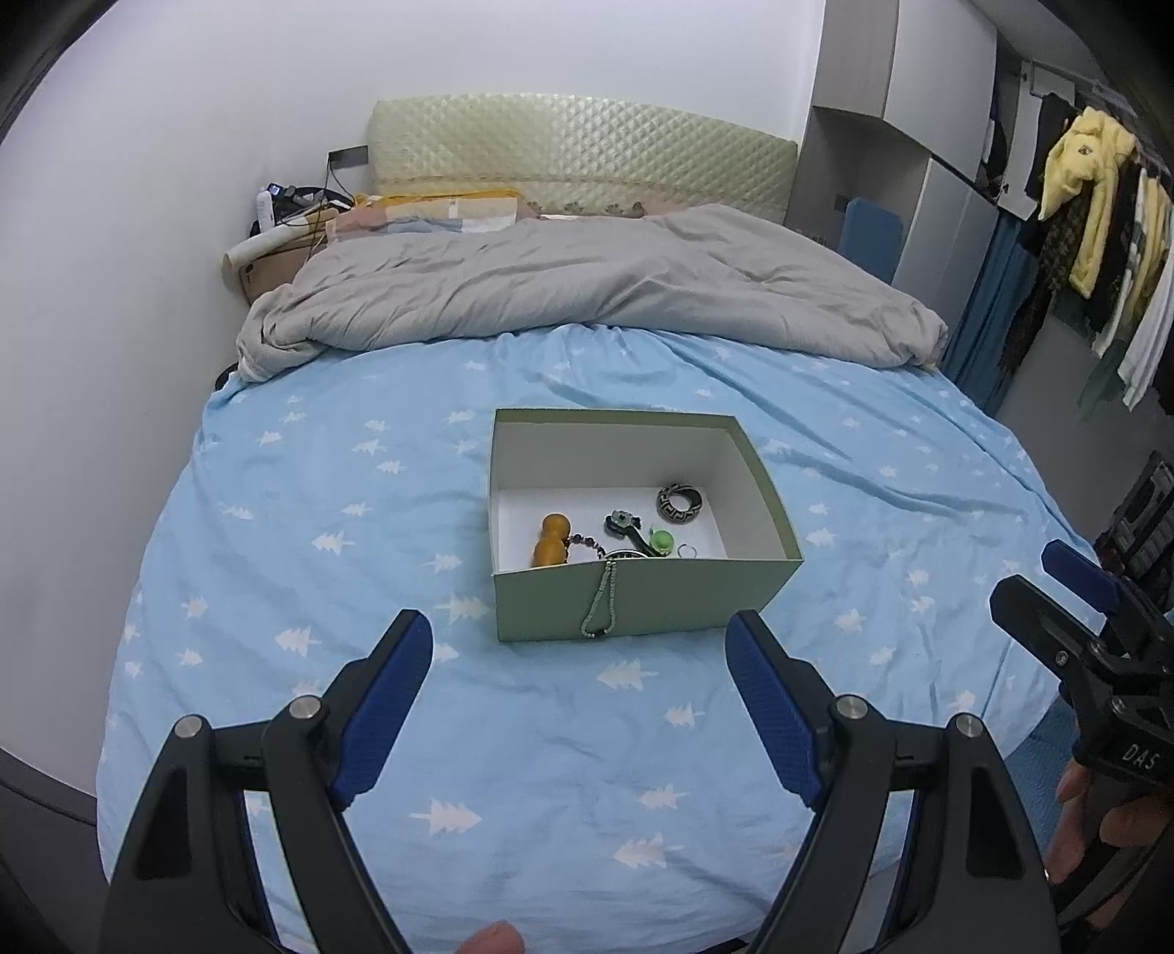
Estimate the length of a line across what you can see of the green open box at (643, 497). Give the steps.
Real span ≈ 21.1 cm
Edge pixels: (642, 410), (647, 635)
Span in pixels = √((647 - 642)² + (635 - 410)²) = 225 px
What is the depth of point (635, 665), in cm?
36.2
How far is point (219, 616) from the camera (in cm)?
33.0
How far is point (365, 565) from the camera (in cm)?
40.4
